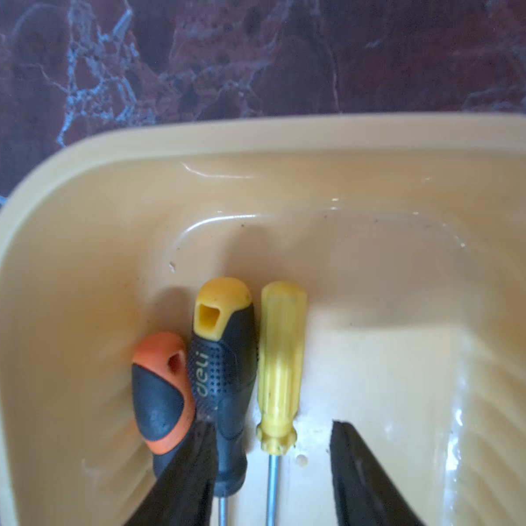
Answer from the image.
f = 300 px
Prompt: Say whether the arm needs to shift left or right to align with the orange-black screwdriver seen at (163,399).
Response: Left.

